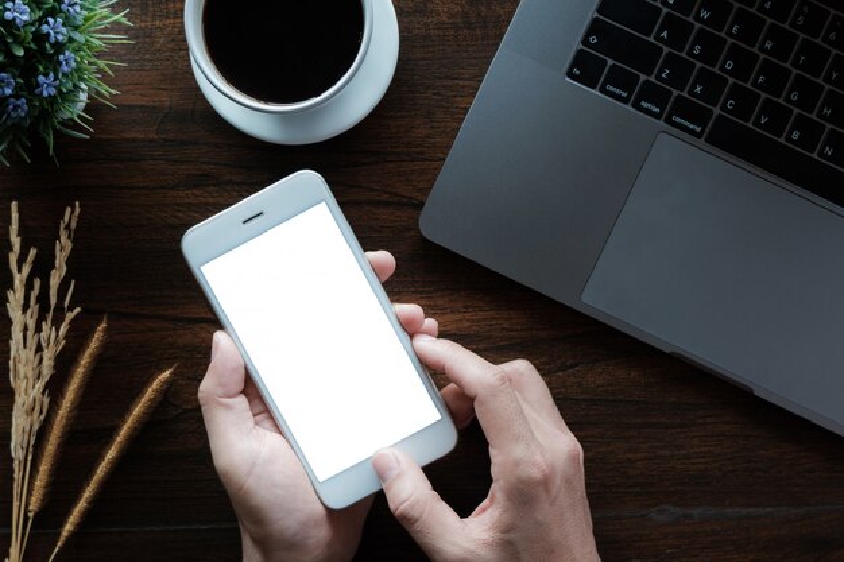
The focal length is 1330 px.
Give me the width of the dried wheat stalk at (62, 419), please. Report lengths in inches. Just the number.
0.4
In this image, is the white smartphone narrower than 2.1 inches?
no
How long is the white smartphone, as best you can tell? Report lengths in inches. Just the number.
6.0
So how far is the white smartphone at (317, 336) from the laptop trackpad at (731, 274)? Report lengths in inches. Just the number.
8.0
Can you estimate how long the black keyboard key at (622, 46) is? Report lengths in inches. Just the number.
1.5
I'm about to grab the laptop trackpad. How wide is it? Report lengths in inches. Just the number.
5.3
